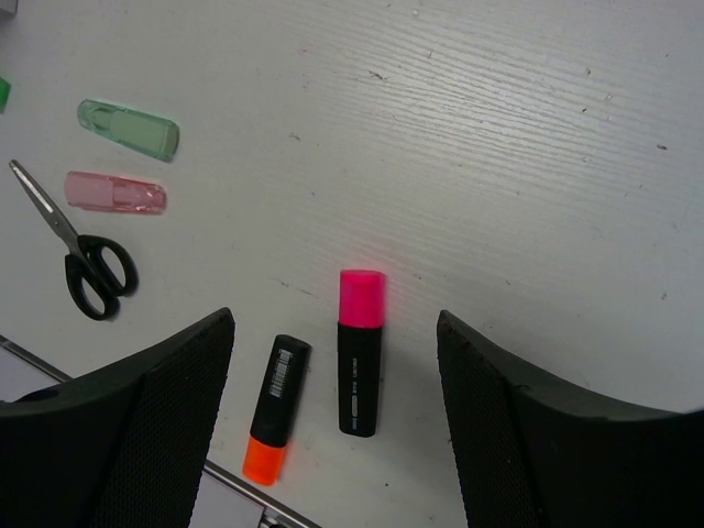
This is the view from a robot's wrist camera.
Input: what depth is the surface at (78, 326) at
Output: 0.354 meters or so.
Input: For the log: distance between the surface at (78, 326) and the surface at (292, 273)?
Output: Roughly 0.206 meters.
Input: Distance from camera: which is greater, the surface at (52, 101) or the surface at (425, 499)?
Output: The surface at (52, 101) is further.
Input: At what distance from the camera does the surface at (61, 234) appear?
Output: Maybe 0.344 meters.
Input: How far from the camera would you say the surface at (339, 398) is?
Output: The surface at (339, 398) sits about 0.273 meters away.
